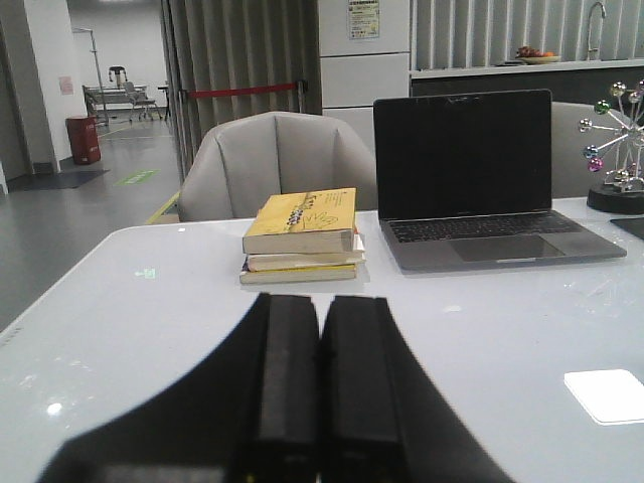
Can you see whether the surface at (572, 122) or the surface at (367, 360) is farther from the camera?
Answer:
the surface at (572, 122)
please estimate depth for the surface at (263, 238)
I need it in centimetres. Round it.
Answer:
64 cm
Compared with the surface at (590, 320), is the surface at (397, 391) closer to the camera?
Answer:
yep
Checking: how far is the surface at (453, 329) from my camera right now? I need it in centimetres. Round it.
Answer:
51 cm
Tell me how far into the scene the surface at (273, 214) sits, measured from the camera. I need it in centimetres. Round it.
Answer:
72 cm
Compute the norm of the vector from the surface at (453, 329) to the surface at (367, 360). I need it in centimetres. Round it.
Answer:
45 cm
